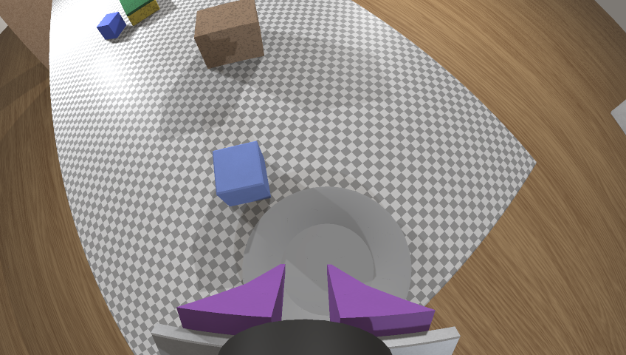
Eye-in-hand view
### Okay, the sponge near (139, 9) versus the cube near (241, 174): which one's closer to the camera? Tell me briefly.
Closer: the cube

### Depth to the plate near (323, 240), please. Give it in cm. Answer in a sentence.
It's about 28 cm away.

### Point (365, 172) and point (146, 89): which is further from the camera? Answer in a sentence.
The farther one is point (146, 89).

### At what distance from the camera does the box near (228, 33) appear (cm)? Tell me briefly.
Looks like 32 cm.

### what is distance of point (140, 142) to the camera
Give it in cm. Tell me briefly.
33 cm, roughly.

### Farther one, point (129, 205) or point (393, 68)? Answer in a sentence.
Point (393, 68) is the farther one.

